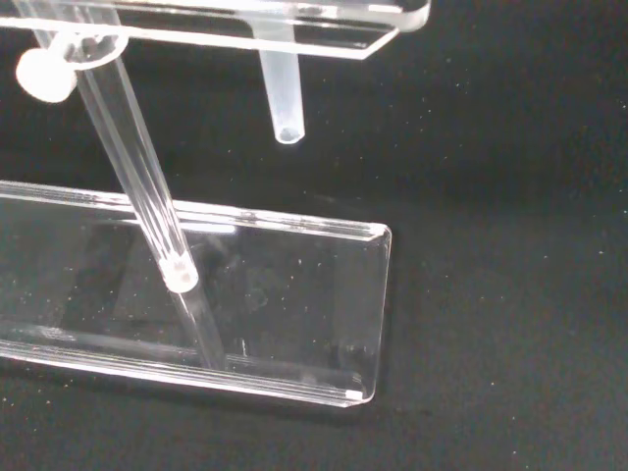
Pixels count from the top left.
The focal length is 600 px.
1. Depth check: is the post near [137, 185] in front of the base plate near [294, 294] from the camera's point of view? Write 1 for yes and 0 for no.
1
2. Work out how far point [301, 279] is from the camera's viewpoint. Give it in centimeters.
29.7 centimeters, roughly.
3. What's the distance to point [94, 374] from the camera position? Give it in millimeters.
Roughly 272 millimeters from the viewpoint.
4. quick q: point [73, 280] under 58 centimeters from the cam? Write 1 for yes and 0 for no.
1
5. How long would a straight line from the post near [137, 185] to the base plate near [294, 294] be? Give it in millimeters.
Straight line: 98 millimeters.
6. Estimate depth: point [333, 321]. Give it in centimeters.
28.4 centimeters or so.
